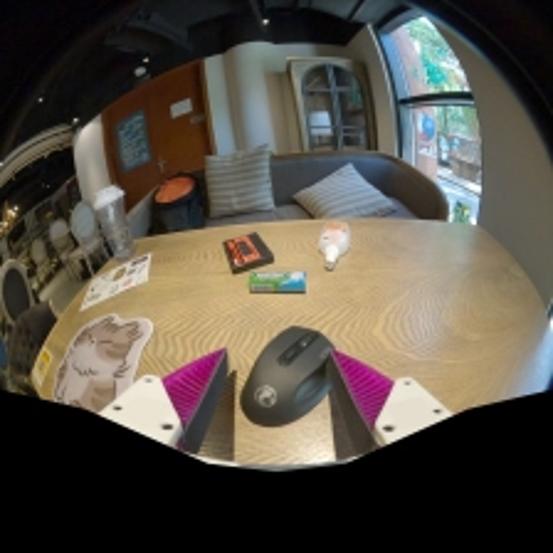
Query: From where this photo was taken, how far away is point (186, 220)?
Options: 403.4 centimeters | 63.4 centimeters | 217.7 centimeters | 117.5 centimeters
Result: 117.5 centimeters
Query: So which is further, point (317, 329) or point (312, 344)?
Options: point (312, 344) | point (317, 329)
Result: point (317, 329)
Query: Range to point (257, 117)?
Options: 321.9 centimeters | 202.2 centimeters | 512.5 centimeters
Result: 202.2 centimeters
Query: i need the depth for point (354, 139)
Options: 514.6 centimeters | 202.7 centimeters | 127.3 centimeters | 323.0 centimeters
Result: 202.7 centimeters
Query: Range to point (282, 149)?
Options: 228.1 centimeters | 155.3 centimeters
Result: 228.1 centimeters
